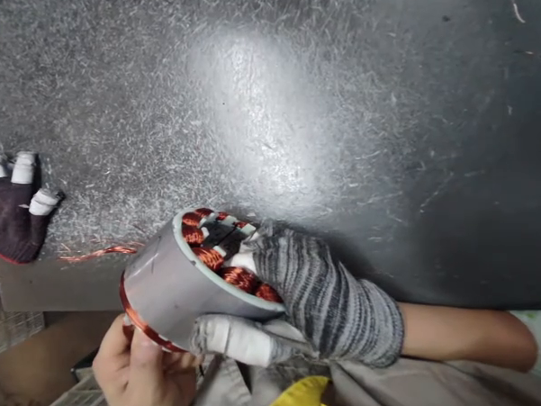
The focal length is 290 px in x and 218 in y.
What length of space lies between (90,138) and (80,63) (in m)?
0.12

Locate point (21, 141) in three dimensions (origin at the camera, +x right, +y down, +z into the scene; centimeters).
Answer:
(-33.6, -10.9, 32.0)

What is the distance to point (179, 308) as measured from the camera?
16.3cm

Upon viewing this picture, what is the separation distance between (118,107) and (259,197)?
20.4 centimetres

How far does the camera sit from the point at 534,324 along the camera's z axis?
24.5cm

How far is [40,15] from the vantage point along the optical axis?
0.28m

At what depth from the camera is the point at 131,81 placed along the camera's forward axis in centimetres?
27.3

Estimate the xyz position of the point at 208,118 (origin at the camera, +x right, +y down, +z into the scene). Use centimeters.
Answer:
(-6.0, -10.9, 26.4)

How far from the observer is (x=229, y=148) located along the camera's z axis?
26.6cm

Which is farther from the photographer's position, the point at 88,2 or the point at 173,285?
the point at 88,2

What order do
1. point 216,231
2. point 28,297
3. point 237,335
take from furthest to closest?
point 28,297 → point 216,231 → point 237,335

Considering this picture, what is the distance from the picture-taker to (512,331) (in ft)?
0.77

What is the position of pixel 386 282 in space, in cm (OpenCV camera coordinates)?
(8.8, 8.2, 25.9)

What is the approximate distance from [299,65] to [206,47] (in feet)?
0.31

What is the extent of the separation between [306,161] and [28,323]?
197.1cm

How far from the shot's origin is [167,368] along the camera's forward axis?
207mm

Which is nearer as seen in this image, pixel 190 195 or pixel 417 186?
pixel 417 186

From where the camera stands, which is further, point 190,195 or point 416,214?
point 190,195

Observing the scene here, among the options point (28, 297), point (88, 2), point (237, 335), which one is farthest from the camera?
point (28, 297)

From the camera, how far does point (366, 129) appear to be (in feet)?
0.80

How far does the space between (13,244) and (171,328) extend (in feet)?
1.04

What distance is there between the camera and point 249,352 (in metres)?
0.15

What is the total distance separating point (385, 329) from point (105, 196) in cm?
30.0
